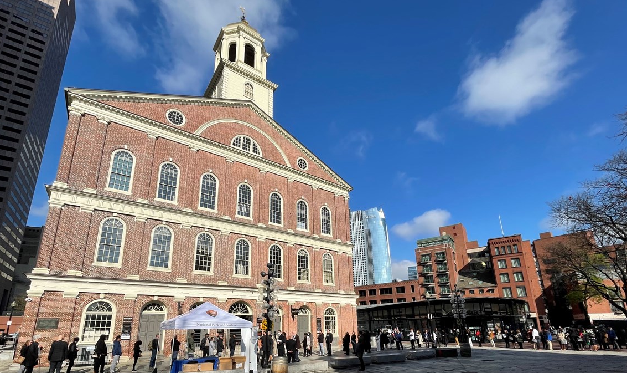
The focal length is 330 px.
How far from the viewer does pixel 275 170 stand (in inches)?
1227

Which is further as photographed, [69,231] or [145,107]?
[145,107]

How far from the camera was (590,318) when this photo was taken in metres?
54.6

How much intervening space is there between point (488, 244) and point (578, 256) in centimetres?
3747

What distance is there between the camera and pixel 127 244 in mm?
20863

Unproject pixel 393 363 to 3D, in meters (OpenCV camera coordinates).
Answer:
(4.48, 9.98, 18.76)

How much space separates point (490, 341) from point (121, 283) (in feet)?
120

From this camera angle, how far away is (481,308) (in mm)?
44500

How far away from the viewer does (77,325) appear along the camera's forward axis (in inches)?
709

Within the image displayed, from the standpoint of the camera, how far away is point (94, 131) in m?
21.6

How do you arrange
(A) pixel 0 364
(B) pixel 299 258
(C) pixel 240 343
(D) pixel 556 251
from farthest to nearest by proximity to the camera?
(D) pixel 556 251 > (B) pixel 299 258 > (C) pixel 240 343 > (A) pixel 0 364

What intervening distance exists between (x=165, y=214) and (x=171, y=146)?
17.8 ft

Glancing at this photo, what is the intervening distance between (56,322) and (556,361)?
90.5 ft

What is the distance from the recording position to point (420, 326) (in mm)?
47568

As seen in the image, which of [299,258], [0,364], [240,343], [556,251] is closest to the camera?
[0,364]

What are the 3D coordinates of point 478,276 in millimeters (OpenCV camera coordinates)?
(35430, 19443, 72879)

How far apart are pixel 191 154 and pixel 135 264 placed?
9217 millimetres

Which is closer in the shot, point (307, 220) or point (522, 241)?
point (307, 220)

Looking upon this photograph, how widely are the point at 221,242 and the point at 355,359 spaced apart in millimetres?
12852

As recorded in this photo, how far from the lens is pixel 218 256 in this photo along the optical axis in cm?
2451

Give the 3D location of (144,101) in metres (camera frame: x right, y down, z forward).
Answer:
(-12.64, -6.36, 24.57)

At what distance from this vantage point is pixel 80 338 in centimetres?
1792

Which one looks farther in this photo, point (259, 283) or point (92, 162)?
point (259, 283)
